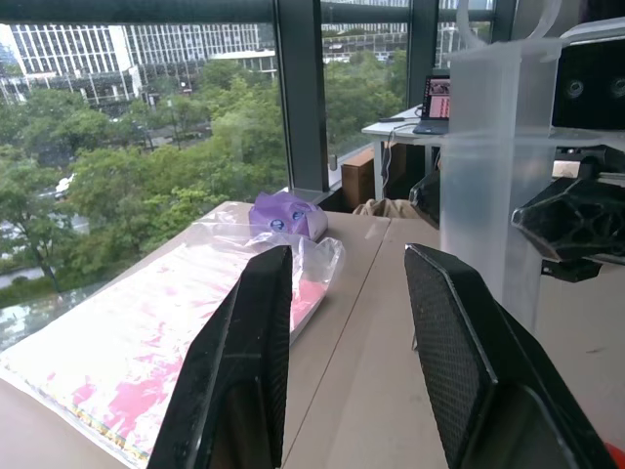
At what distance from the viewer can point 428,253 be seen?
0.09 m

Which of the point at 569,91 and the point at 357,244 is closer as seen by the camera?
the point at 569,91

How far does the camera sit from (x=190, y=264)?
1.741 feet

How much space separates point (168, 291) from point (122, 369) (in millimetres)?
131

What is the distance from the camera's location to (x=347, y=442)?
1.135 ft

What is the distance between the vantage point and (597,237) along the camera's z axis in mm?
138

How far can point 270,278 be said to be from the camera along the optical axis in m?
0.08

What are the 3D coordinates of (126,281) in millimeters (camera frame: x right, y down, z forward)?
(-247, 61, 514)

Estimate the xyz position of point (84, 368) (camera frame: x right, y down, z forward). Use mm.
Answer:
(-224, 131, 380)

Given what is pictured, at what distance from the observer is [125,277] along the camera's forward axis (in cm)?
53.2

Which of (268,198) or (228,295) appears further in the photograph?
(268,198)

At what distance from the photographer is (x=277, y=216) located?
65.1 centimetres

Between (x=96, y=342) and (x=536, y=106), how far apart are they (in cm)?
43.8

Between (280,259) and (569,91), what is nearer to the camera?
(280,259)

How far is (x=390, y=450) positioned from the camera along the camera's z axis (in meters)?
0.34

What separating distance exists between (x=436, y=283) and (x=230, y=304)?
0.133 ft

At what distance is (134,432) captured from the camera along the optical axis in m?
0.33

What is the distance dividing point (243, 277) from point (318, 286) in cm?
45.2

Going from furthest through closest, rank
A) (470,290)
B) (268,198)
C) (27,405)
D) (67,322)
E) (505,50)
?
(268,198) > (67,322) > (27,405) > (505,50) > (470,290)

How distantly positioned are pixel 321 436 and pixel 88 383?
0.739ft

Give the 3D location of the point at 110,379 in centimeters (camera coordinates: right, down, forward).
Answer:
(-19.0, 13.5, 36.4)

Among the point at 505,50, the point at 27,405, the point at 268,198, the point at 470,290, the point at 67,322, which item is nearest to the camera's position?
the point at 470,290
